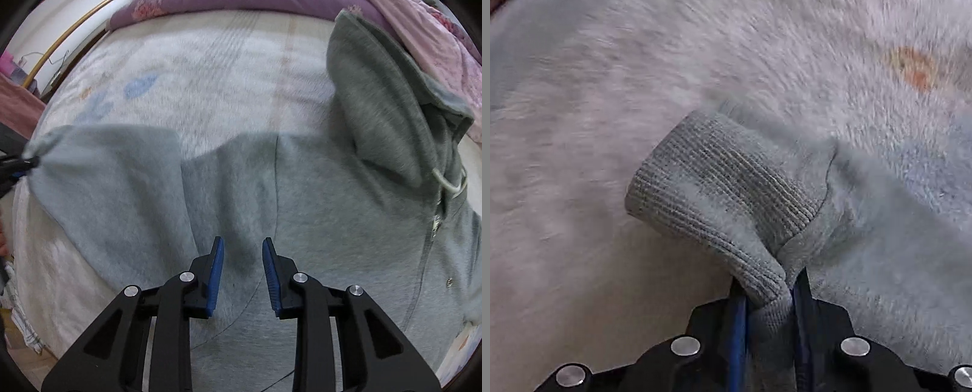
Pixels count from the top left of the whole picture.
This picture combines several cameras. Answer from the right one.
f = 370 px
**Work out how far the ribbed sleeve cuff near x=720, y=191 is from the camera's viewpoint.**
11.4 centimeters

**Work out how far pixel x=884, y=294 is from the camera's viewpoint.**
12.3 centimeters

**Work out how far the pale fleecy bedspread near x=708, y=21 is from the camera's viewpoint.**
17.0 centimeters

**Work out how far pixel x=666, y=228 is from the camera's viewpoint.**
11.0 centimeters

